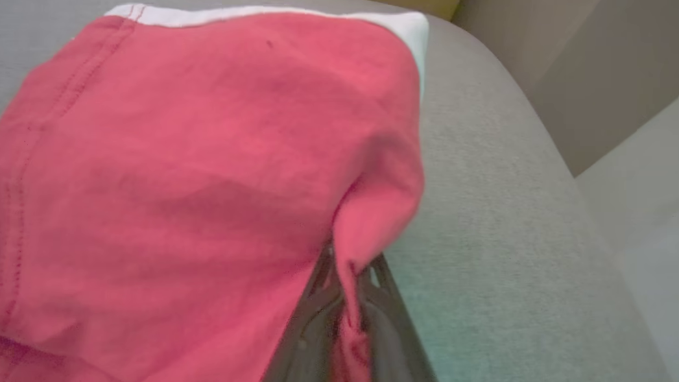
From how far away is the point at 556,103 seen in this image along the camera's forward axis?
1.218ft

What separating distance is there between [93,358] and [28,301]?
0.03 m

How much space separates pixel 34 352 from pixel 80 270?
0.04 metres

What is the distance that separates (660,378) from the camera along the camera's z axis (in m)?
0.15

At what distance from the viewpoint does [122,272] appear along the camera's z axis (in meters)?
0.10

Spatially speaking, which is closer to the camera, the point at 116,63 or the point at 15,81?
the point at 116,63

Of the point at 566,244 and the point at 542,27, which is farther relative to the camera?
the point at 542,27

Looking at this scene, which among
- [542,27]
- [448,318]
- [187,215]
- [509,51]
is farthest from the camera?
[509,51]

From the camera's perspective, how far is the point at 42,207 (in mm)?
98

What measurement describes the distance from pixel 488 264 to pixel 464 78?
0.591 ft

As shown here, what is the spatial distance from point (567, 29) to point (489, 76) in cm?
11.1

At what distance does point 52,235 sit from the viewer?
96 mm

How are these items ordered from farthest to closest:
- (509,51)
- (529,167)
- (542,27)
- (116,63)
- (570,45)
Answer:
(509,51)
(542,27)
(570,45)
(529,167)
(116,63)

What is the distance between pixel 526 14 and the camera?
37.5 centimetres

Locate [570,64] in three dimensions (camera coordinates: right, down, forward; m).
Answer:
(0.241, -0.132, 0.334)

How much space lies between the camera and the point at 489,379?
0.14 m

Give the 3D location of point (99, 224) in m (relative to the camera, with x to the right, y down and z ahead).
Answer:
(-0.073, 0.010, 0.097)

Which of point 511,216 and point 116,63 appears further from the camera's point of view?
point 511,216

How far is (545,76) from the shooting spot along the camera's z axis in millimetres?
354

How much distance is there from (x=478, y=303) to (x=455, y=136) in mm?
120

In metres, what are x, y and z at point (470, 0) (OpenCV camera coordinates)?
(0.185, -0.268, 0.467)

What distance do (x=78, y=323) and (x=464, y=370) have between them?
0.15m

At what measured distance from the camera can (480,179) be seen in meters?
0.21
